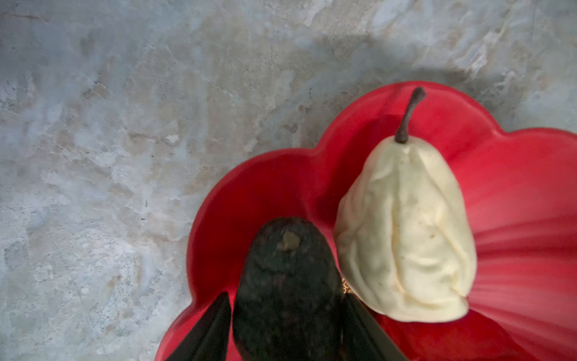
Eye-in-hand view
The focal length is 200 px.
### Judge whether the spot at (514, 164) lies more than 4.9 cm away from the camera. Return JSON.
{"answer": true}

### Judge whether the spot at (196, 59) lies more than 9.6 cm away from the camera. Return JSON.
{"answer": true}

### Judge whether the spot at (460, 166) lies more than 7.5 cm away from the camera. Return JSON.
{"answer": true}

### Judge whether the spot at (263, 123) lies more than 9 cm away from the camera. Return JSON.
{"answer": true}

